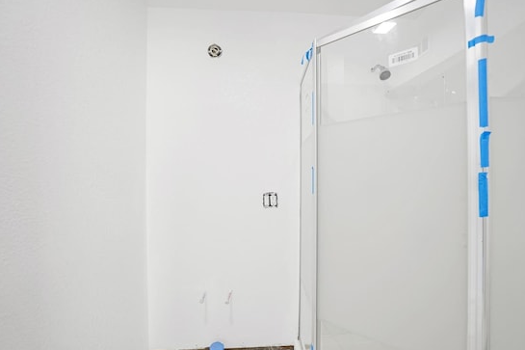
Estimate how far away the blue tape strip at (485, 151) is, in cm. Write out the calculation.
Endpoints: (485, 131), (483, 167)
Real span ≈ 10.7 cm
Span in the image = √((485 − 483)² + (167 − 131)²) = 36 px
Focal length ≈ 210 px
Distance from the camera = focal length × real span / span in the image = 210 × 10.7 / 36 = 62.4 cm
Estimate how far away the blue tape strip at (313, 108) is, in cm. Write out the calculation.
Endpoints: (313, 90), (313, 125)
Real span ≈ 16.6 cm
Span in the image = 125 − 90 = 35 px
Distance from the camera = focal length × real span / span in the image = 210 × 16.6 / 35 = 99.6 cm
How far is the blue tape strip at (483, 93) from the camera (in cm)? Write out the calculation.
Endpoints: (481, 59), (484, 127)
Real span ≈ 20.1 cm
Span in the image = √((484 − 481)² + (127 − 59)²) = 68 px
Distance from the camera = focal length × real span / span in the image = 210 × 20.1 / 68 = 62.1 cm
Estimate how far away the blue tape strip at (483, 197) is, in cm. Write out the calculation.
Endpoints: (482, 172), (483, 217)
Real span ≈ 13.5 cm
Span in the image = √((483 − 482)² + (217 − 172)²) = 45 px
Distance from the camera = focal length × real span / span in the image = 210 × 13.5 / 45 = 63.0 cm
